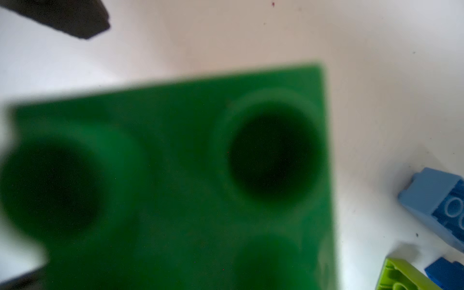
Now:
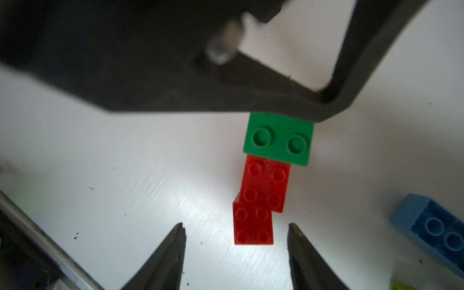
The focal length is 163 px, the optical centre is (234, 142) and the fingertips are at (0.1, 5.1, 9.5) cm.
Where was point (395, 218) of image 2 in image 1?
[405, 197]
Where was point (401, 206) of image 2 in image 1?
[415, 182]
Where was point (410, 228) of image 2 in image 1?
[431, 213]
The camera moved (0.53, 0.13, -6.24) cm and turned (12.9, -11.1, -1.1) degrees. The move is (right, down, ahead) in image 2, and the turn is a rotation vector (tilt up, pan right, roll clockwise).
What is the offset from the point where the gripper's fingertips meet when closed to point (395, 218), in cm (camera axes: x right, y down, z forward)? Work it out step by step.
In image 1: (405, 197)
Lens distortion: small
With the camera's turn undone = (405, 197) rotated by (-12.9, 11.1, 1.1) degrees = (523, 274)
Disparity in x = 523 - 395 = 128 px
Pixels from centre = 523 - 234 = 289 px
Depth = (focal length * move right - pixels from centre * move ahead) / disparity = (163 * 0.53 - 289 * (-6.24)) / 128 = (86.39 - (-1803.36)) / 128 = 1889.75 / 128 = 14.8 cm
Right of the camera ≈ 14.7 cm
Down from the camera ≈ 6.5 cm
From the fingertips = (right, down, depth) - fingertips = (14.7, 6.5, 14.8) - (0.1, 5.1, 9.5) = (14.6, 1.4, 5.3) cm
Between the fingers? no
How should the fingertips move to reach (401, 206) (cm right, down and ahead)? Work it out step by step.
In image 1: (415, 182)
Lens distortion: small
With the camera's turn undone = (415, 182) rotated by (-12.9, 11.1, 1.1) degrees = (535, 251)
Disparity in x = 535 - 401 = 134 px
Pixels from centre = 535 - 234 = 301 px
Depth = (focal length * move right - pixels from centre * move ahead) / disparity = (163 * 0.53 - 301 * (-6.24)) / 134 = (86.39 - (-1878.24)) / 134 = 1964.63 / 134 = 14.7 cm
Right of the camera ≈ 15.1 cm
Down from the camera ≈ 5.4 cm
From the fingertips = (right, down, depth) - fingertips = (15.1, 5.4, 14.7) - (0.1, 5.1, 9.5) = (15.0, 0.3, 5.2) cm
Between the fingers? no
